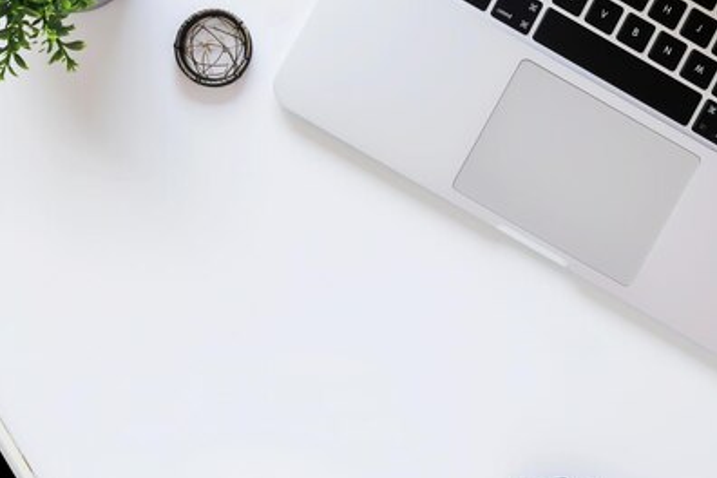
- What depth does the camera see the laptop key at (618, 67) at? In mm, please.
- Somewhere near 805 mm.
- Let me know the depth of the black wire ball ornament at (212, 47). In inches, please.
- The depth is 32.5 in.
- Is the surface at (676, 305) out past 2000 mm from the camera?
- no
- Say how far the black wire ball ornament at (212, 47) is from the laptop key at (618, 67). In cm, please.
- ~20.6 cm
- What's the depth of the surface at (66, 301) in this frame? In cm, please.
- About 83.8 cm.
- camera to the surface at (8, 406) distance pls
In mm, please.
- Estimated at 844 mm.
